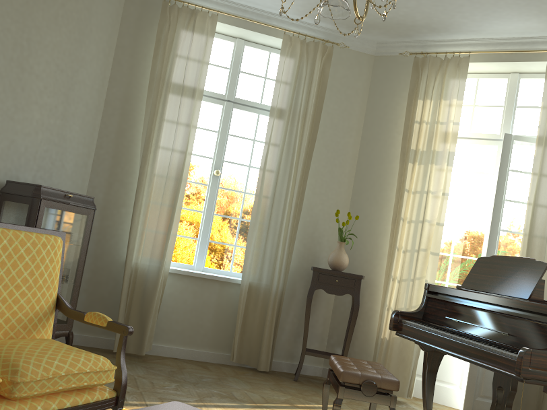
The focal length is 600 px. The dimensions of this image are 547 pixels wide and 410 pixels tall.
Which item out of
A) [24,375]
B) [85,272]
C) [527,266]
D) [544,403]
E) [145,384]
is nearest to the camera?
[24,375]

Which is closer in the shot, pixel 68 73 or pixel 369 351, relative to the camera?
pixel 68 73

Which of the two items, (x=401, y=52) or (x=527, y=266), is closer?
(x=527, y=266)

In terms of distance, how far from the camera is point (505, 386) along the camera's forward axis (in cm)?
402

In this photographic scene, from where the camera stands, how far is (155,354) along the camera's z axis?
228 inches

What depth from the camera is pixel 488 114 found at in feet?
20.4

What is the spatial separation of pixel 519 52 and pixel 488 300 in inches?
117

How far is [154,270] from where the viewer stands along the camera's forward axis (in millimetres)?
5571

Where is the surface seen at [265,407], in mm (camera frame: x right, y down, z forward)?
(-65, 1558, 4578)

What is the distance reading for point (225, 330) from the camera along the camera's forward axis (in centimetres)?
600

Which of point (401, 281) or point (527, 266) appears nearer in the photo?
point (527, 266)

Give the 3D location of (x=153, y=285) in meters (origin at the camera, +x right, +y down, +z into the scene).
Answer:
(-1.13, 0.75, 5.55)

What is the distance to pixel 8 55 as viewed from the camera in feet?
15.7

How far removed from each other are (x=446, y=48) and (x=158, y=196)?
326 cm

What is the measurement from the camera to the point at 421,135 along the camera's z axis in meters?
6.01

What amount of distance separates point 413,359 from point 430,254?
1.00 meters

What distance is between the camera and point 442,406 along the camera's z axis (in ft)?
19.3

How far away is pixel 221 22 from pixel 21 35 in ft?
6.65

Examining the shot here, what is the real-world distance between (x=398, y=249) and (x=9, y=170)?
364cm

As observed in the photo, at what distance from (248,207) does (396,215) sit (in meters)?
1.56

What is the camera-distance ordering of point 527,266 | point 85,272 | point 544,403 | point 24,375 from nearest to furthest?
point 24,375 < point 527,266 < point 544,403 < point 85,272

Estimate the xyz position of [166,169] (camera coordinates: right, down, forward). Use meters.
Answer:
(-1.03, -0.34, 5.72)

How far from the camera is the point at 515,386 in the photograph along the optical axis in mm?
3980
